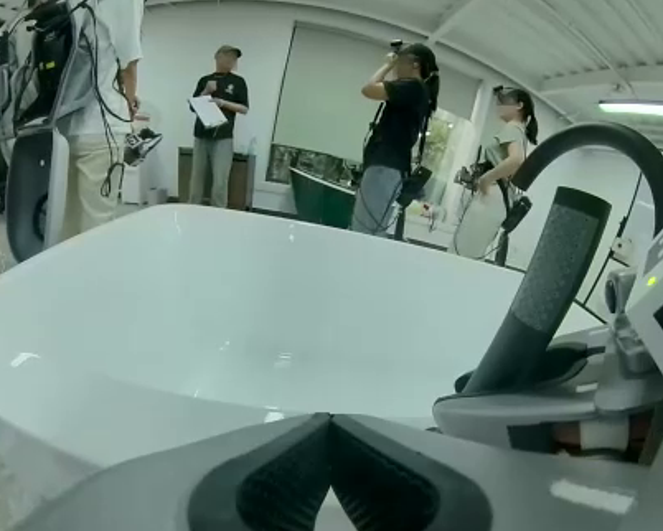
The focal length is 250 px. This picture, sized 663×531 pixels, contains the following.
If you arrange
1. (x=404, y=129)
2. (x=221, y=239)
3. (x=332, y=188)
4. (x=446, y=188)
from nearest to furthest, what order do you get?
(x=221, y=239)
(x=404, y=129)
(x=332, y=188)
(x=446, y=188)

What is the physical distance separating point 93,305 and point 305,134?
120.35 inches

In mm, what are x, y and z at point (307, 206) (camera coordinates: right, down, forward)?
(-240, -598, 2520)

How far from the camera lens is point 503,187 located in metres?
1.317

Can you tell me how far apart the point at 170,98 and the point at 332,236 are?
3.144 metres

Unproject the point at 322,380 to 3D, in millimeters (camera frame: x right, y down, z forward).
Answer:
(-27, 354, 720)

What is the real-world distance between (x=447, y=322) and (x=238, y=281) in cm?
66.1

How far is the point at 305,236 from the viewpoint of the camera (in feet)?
2.303

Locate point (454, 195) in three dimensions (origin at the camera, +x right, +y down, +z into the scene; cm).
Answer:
(172.3, -101.4, 332.4)

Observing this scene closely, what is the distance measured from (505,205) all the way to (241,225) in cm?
148.9

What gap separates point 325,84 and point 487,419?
3430mm

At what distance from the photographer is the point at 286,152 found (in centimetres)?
295.4

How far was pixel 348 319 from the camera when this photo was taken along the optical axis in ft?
2.453

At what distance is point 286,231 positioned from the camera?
0.696 metres

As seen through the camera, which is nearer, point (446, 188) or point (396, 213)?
point (396, 213)

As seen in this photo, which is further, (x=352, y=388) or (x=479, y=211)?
(x=479, y=211)

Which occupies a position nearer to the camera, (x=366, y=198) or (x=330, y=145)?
(x=366, y=198)

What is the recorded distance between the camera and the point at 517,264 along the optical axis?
3.549 meters

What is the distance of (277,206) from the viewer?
3108mm

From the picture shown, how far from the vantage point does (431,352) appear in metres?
0.767

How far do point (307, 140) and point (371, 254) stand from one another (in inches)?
106.23

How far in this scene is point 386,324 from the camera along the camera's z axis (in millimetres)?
758

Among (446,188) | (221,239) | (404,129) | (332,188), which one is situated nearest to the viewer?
(221,239)
